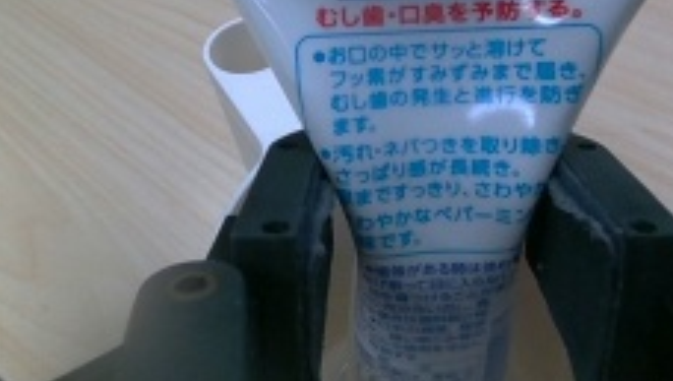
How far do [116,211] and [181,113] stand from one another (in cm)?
5.2

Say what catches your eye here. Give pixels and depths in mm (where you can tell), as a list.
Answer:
- white toothpaste tube (444,66): 81 mm
- white cup (228,66)

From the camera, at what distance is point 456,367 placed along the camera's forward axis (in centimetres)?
9.4

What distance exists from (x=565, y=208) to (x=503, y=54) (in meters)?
0.02

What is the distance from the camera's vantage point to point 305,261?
0.247ft

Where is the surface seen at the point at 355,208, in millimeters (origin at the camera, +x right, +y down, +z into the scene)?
(3, 2, 89)

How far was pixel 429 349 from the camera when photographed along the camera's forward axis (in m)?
0.09

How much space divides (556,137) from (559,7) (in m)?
0.02

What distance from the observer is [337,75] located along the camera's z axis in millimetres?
83

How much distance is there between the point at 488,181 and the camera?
0.09 m

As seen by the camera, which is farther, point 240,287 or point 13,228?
point 13,228

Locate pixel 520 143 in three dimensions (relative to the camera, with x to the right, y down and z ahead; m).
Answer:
(0.024, -0.006, 0.083)

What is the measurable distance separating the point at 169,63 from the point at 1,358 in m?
0.14

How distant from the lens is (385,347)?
3.76 inches

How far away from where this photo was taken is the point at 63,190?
0.854 feet

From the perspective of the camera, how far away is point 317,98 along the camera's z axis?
8.4 centimetres

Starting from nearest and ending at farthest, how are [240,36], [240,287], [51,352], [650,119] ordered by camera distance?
[240,287]
[240,36]
[51,352]
[650,119]
